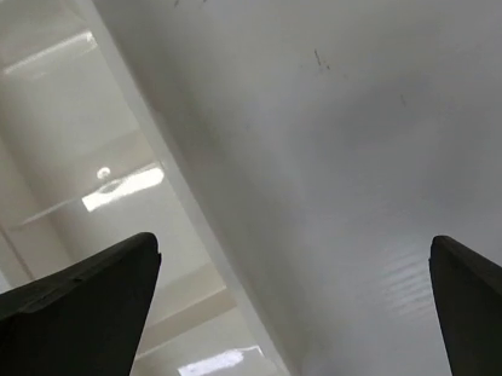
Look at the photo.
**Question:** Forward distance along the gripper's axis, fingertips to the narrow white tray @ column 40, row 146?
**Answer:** 10.2 centimetres

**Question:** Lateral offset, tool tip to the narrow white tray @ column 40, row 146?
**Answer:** 14.5 centimetres to the left

